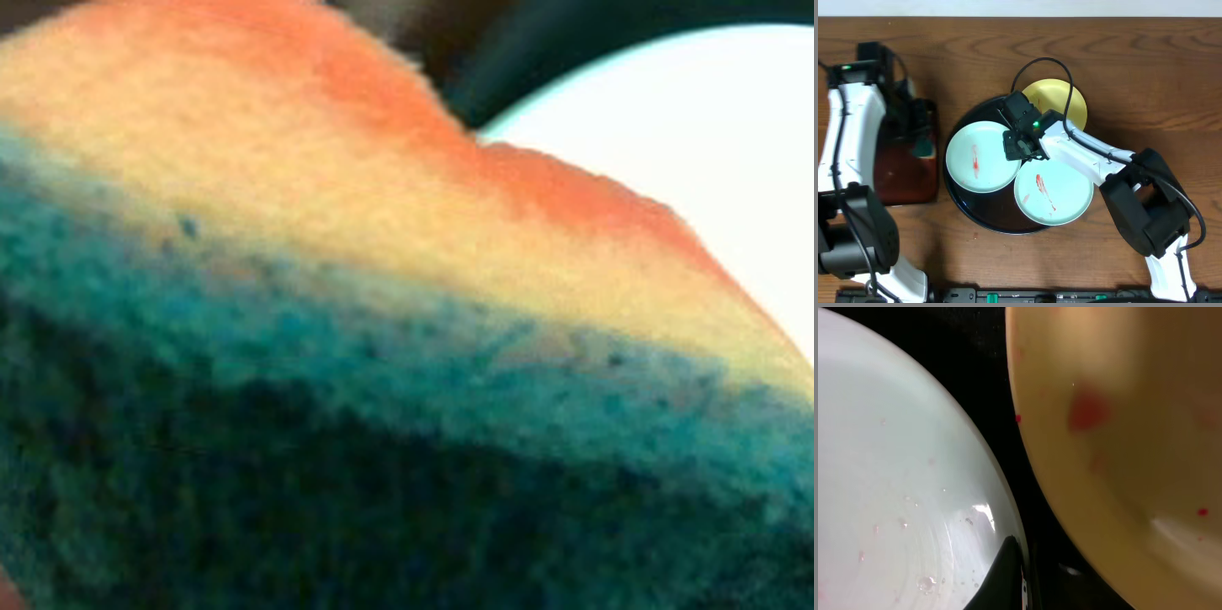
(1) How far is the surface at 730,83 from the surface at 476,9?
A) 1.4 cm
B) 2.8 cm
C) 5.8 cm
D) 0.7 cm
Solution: C
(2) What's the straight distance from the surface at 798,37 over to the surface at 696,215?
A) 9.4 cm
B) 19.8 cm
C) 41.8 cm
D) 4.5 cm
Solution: D
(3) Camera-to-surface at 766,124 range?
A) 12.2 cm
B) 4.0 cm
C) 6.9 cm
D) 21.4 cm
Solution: D
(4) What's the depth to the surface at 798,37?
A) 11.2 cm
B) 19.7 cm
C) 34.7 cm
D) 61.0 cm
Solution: B
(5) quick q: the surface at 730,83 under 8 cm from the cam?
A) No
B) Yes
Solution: A
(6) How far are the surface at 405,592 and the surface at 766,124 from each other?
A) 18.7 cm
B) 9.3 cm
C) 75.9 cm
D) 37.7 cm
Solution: A
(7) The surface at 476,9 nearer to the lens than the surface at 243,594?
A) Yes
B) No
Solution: B
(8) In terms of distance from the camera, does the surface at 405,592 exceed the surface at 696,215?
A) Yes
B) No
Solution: B
